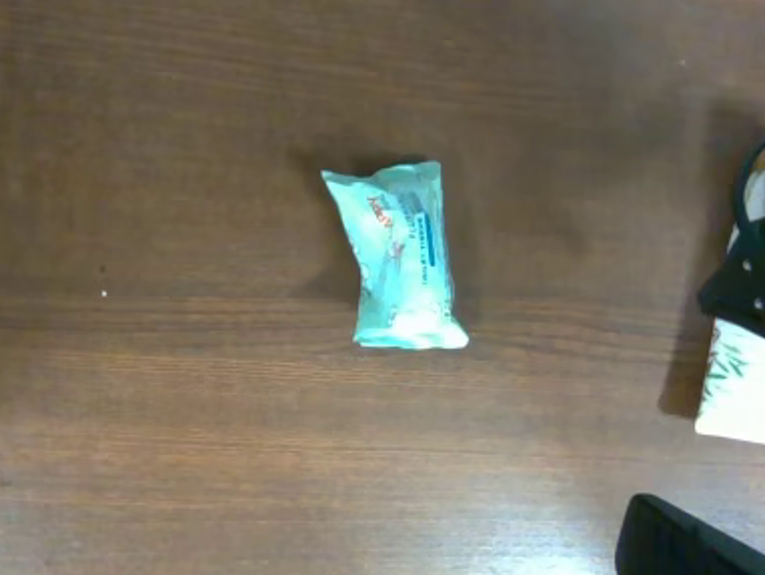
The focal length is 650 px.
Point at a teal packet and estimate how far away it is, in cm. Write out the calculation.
Location: (387, 203)
Opposite edges: (381, 171), (410, 349)
Apparent size = sqrt((410 - 381)**2 + (349 - 171)**2) = 180 px
Actual size ~ 11.4 cm
Depth = focal length * actual size / apparent size = 650 * 11.4 / 180 = 41.2 cm
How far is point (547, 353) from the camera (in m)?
0.453
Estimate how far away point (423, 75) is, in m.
0.449
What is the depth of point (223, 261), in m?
0.426
